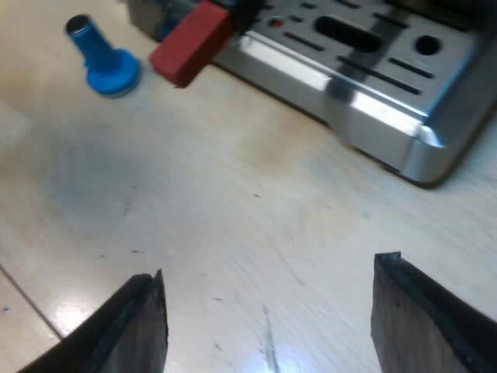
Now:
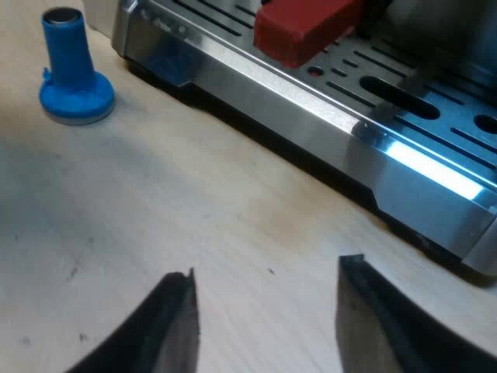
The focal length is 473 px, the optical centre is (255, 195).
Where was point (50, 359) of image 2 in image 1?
[118, 268]
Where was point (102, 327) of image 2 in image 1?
[146, 246]
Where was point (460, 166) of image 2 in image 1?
[386, 97]
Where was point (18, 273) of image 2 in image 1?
[93, 216]
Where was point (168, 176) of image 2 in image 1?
[183, 129]
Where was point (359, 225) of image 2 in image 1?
[329, 147]
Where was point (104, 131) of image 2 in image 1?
[136, 98]
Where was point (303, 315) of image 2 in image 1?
[277, 225]
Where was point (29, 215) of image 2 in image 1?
[95, 175]
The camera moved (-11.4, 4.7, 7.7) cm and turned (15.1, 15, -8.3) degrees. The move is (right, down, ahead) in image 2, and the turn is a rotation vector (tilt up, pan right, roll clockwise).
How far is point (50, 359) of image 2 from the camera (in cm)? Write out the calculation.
Same point in image 1: (118, 268)
Lens distortion: small
Without the rotation = (118, 268) rotated by (-15.1, -15, 8.3) degrees = (-72, 388)
Parallax in x = -72 - 50 = -122 px
Pixels from centre = -72 - 255 = -327 px
Depth = (focal length * move right - pixels from centre * move ahead) / parallax = (473 * (-11.4) - (-327) * 7.7) / (-122) = (-5392.2 - (-2517.9)) / (-122) = -2874.3 / (-122) = 23.6 cm
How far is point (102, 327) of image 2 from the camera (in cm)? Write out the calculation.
Same point in image 1: (146, 246)
Lens distortion: small
Without the rotation = (146, 246) rotated by (-15.1, -15, 8.3) degrees = (-27, 363)
Parallax in x = -27 - 102 = -129 px
Pixels from centre = -27 - 255 = -282 px
Depth = (focal length * move right - pixels from centre * move ahead) / parallax = (473 * (-11.4) - (-282) * 7.7) / (-129) = (-5392.2 - (-2171.4)) / (-129) = -3220.8 / (-129) = 25.0 cm
